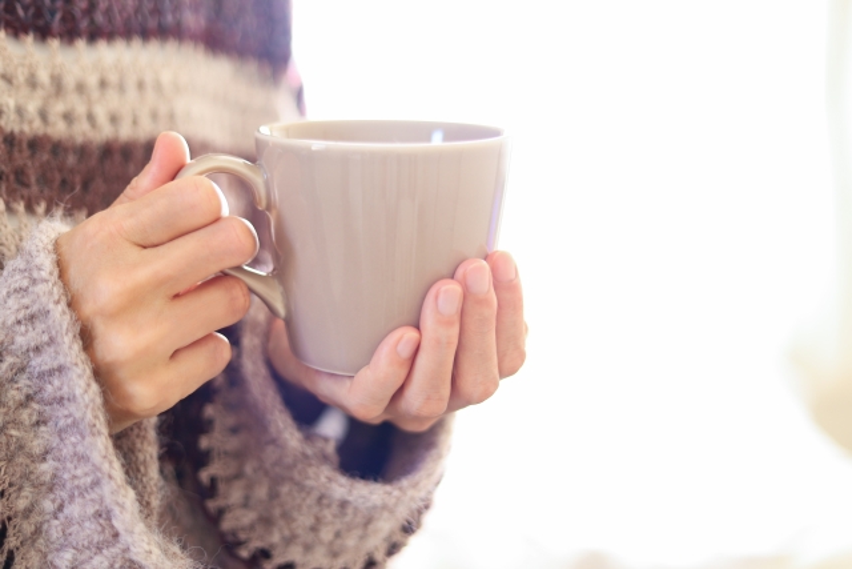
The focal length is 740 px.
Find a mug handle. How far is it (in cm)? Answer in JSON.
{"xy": [261, 201], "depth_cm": 26.4}
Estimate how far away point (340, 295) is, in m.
0.257
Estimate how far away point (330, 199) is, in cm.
24.0
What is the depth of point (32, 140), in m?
0.296
